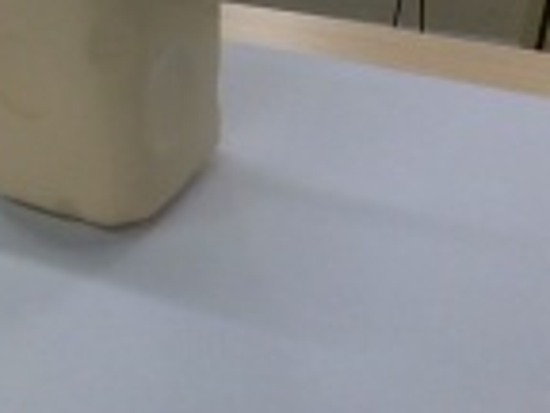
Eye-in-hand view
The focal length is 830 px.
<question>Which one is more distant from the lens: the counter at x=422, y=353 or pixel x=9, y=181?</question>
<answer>pixel x=9, y=181</answer>
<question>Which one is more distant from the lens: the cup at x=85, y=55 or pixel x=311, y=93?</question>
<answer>pixel x=311, y=93</answer>
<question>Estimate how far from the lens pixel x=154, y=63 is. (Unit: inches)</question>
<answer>11.0 in</answer>
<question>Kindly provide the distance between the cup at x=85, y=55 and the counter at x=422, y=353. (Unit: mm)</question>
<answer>141 mm</answer>
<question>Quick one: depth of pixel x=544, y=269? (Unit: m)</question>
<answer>0.298 m</answer>
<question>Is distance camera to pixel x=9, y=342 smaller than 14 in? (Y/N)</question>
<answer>Y</answer>
